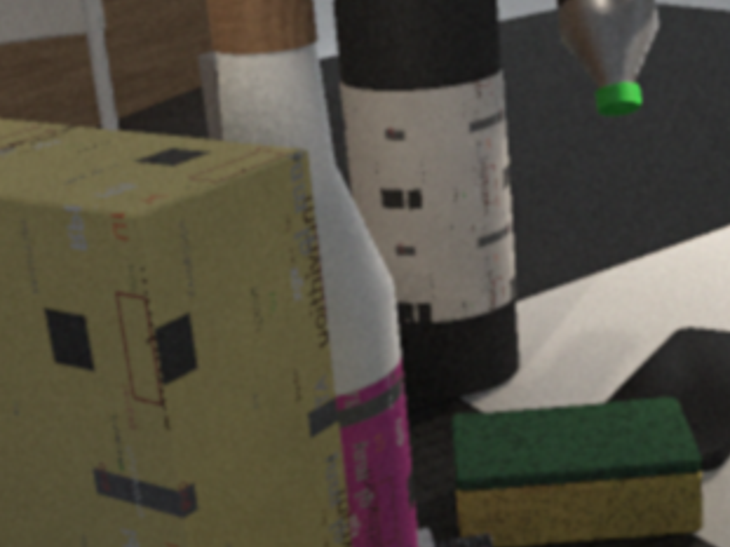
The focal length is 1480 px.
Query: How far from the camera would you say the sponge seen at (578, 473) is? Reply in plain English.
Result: It's 55.6 cm away.
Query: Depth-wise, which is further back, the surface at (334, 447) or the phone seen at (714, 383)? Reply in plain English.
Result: The phone seen at (714, 383) is farther.
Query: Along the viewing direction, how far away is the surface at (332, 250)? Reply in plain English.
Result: Looks like 43.1 cm.
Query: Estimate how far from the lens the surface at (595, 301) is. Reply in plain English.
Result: Depth: 82.6 cm.
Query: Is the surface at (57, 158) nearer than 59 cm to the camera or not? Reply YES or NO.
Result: YES
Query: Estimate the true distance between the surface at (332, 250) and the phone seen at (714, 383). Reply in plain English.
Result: Just about 31.1 cm.
